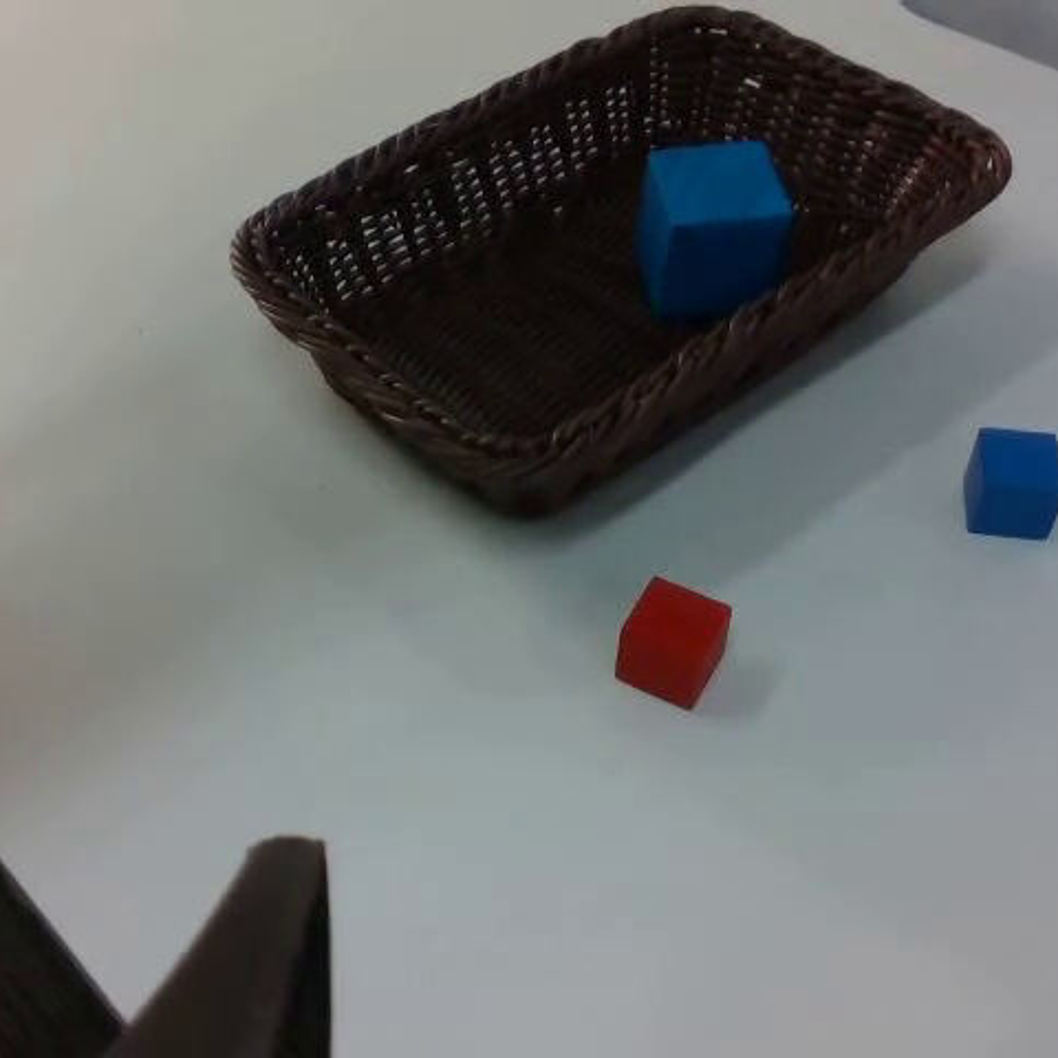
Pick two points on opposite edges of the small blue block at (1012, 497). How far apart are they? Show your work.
Actual span: about 4.0 cm
Edge pixels: (1009, 537), (1018, 430)
Apparent span = sqrt((1018 - 1009)^2 + (537 - 430)^2) = 107 px
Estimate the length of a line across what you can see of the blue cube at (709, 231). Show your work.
Actual span: about 6.5 cm
Edge pixels: (639, 237), (792, 226)
Apparent span = sqrt((792 - 639)^2 + (237 - 226)^2) = 153 px
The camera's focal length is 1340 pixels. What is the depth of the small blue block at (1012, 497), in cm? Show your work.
Depth = focal length * actual span / apparent span = 1340 * 4.0 / 107 = 50.1 cm
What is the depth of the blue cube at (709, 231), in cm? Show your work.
Depth = focal length * actual span / apparent span = 1340 * 6.5 / 153 = 56.9 cm
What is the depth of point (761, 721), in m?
0.464
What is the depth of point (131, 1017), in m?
0.406
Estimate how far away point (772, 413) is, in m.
0.565
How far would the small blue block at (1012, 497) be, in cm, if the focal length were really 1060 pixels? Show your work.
Depth = focal length * actual span / apparent span = 1060 * 4.0 / 107 = 39.6 cm
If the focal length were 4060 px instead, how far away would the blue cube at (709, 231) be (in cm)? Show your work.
Depth = focal length * actual span / apparent span = 4060 * 6.5 / 153 = 172.5 cm
